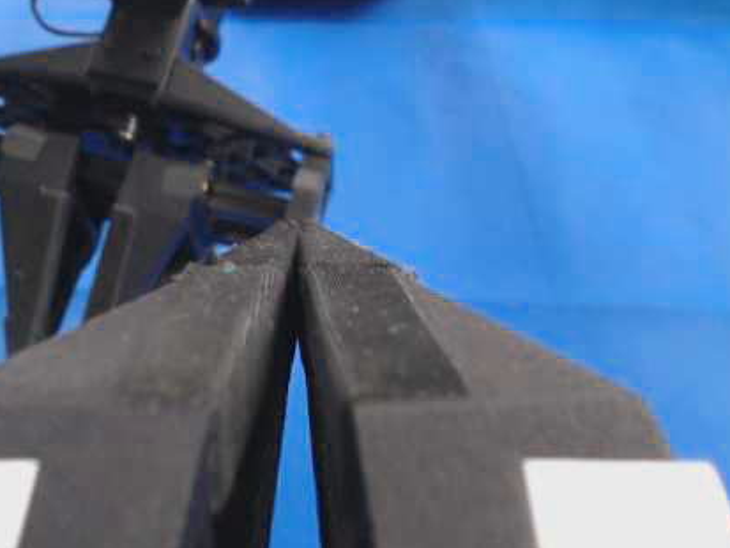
point (568, 29) depth estimate: 25.7 in
point (700, 34) depth estimate: 25.9 in
point (699, 338) depth estimate: 17.7 in
point (112, 60) depth estimate: 12.6 in
point (96, 2) depth estimate: 25.0 in
